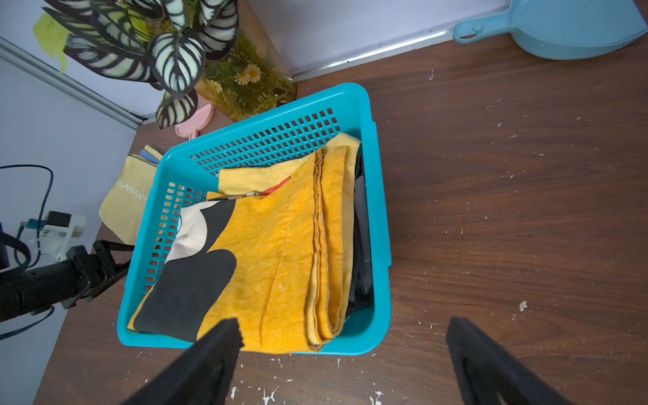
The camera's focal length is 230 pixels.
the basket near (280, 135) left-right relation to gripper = left
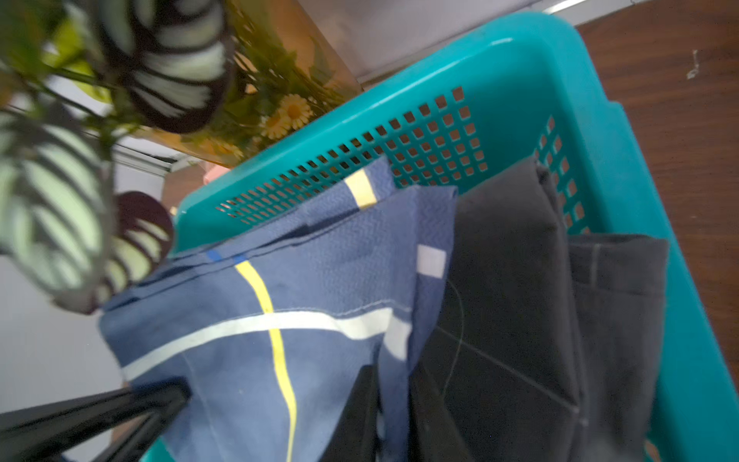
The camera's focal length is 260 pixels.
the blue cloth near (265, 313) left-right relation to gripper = left
